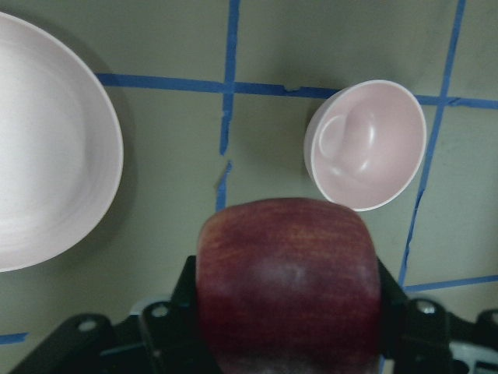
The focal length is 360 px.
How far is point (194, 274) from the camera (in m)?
0.133
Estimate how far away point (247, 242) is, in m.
0.122
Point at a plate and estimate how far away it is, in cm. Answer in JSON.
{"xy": [61, 139], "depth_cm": 29.5}
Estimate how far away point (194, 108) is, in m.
0.323
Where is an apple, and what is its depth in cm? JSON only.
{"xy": [288, 284], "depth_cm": 11.6}
